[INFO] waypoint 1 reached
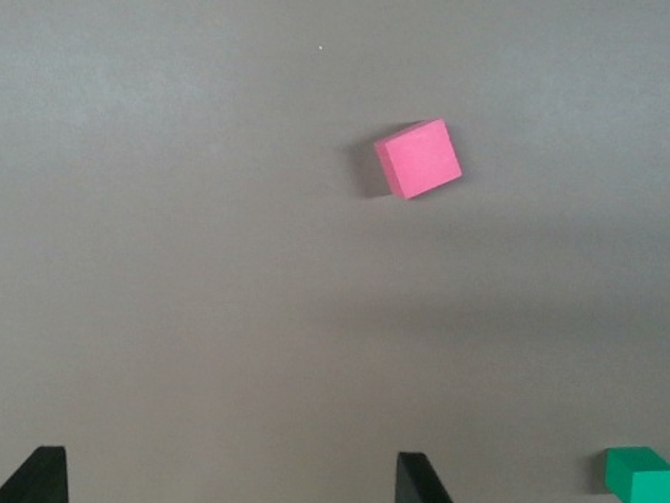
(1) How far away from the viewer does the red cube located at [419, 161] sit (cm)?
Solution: 53.7
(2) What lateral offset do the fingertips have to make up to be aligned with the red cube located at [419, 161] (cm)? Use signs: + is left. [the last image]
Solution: -15.6
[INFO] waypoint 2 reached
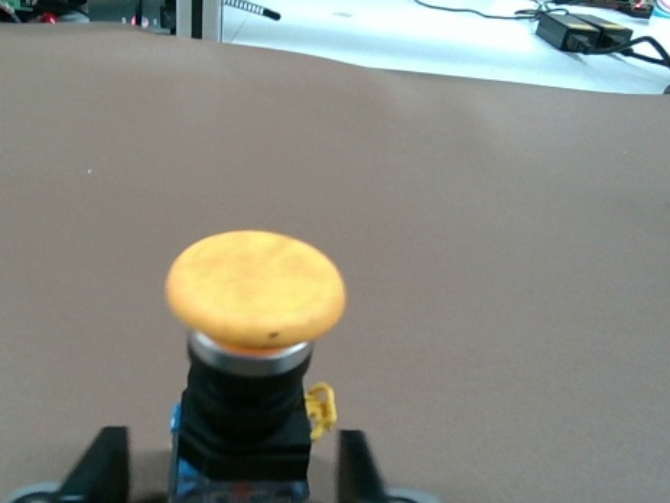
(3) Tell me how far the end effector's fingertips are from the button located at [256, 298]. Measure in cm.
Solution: 7.8
